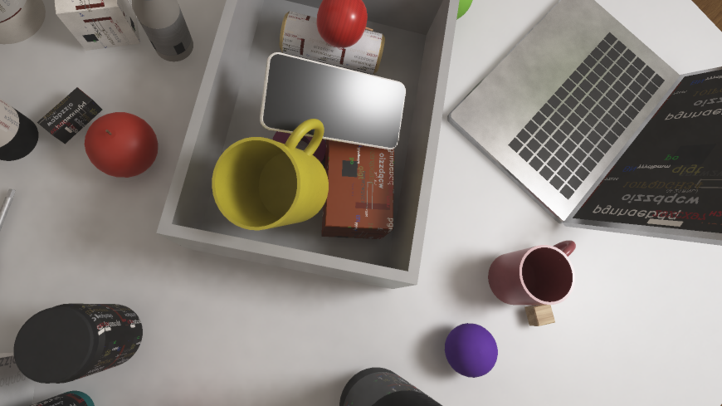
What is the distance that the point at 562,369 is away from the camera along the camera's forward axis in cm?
57.7

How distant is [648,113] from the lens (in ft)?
2.19

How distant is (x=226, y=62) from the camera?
505 mm

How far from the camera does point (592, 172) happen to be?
633 mm

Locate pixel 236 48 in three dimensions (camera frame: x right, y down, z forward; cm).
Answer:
(-15.0, -18.5, 53.5)

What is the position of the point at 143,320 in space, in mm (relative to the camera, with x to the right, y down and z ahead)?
(-253, 137, 521)

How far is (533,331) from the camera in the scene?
58.2cm

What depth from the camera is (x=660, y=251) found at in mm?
633

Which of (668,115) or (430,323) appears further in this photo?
(668,115)

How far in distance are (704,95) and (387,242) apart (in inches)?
18.95

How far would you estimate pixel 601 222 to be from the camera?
56.2cm

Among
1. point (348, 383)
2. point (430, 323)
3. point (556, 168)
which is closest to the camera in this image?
point (348, 383)

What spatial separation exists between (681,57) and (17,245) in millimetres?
972

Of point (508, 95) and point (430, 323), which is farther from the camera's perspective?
point (508, 95)

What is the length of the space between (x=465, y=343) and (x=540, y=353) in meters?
0.13

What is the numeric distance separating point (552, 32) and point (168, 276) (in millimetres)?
639

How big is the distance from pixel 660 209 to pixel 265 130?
0.48m

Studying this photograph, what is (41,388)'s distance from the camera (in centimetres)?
49.2

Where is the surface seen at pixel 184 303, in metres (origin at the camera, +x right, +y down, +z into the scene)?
(-0.209, 0.119, 0.532)

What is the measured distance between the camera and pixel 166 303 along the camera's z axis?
1.735ft

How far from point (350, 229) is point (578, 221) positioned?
0.31 m

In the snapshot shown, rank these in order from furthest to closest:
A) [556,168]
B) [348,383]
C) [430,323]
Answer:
[556,168], [430,323], [348,383]
